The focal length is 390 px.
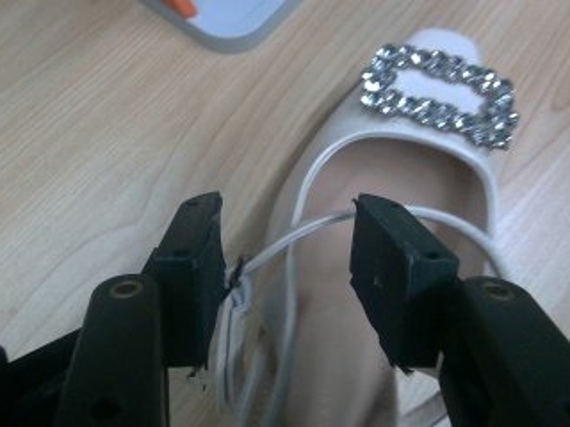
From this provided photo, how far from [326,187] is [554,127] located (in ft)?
0.38

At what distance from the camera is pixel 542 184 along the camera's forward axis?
186 millimetres

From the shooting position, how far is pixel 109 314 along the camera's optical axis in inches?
2.47

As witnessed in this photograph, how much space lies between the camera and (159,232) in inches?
6.64

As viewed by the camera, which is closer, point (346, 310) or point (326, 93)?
point (346, 310)

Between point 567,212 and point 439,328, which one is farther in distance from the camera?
point 567,212

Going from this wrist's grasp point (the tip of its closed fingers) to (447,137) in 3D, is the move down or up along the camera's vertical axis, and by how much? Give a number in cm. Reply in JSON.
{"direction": "up", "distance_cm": 2.9}

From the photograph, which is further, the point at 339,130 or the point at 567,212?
the point at 567,212

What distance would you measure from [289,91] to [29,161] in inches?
5.12

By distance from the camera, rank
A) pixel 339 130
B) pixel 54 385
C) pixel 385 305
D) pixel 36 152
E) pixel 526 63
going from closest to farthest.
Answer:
1. pixel 54 385
2. pixel 385 305
3. pixel 339 130
4. pixel 36 152
5. pixel 526 63

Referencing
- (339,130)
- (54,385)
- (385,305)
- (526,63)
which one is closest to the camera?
(54,385)

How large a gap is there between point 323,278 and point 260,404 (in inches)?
2.20

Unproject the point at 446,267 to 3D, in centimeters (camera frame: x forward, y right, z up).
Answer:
(7.5, 3.0, -1.0)

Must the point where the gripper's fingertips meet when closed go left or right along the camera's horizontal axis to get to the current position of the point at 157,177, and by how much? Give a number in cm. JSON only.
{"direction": "left", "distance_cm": 6.0}

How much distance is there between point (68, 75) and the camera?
0.19 meters

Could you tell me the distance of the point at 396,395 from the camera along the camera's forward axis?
0.508ft

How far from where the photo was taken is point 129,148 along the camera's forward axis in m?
0.18

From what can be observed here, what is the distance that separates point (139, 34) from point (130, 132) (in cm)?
5.7

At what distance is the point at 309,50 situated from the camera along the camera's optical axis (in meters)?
0.20

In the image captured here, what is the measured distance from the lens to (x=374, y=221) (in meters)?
0.09

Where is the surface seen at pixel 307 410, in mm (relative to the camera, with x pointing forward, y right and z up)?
(151, 8, -77)

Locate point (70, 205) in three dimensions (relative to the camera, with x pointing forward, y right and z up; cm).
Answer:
(17.0, -9.9, 0.4)

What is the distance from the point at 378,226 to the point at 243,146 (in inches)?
4.22

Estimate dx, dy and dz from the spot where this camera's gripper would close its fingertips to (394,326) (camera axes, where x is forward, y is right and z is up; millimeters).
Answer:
(-30, 22, -21)

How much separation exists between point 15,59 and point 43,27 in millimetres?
23

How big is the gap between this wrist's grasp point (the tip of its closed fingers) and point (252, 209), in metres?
0.06

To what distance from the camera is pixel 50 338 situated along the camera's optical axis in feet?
0.51
